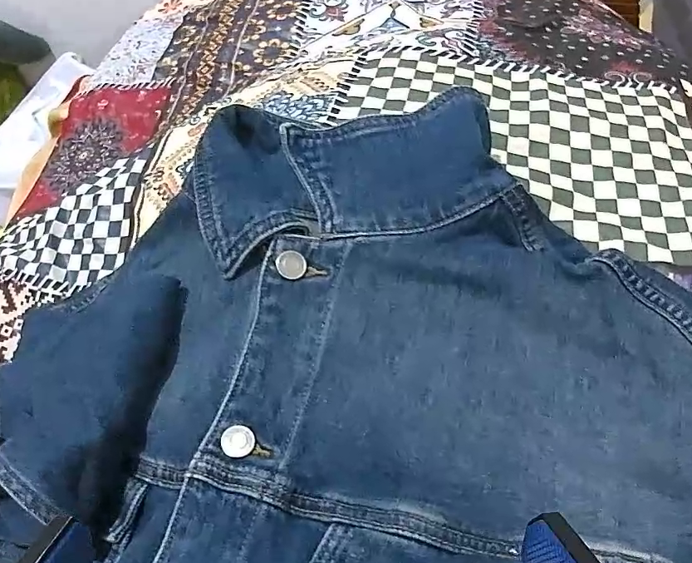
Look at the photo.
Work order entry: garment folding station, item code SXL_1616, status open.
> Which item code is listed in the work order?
SXL_1616
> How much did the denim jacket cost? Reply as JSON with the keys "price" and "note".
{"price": null, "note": "The photo doesn't show what the jacket cost, so I can't tell."}
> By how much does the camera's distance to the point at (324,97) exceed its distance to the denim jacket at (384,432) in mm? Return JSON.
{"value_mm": 146}
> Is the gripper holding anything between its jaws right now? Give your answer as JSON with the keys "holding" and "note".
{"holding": null, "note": "Nothing is visibly gripped; the two jaw tips are apart at the bottom edge of the photo."}
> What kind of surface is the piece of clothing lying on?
A patchwork-patterned fabric cover
